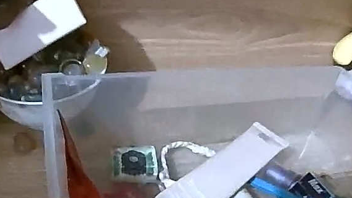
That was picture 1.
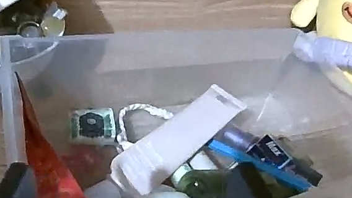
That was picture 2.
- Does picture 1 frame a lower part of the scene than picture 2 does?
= no
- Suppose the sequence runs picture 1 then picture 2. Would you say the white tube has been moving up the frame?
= yes
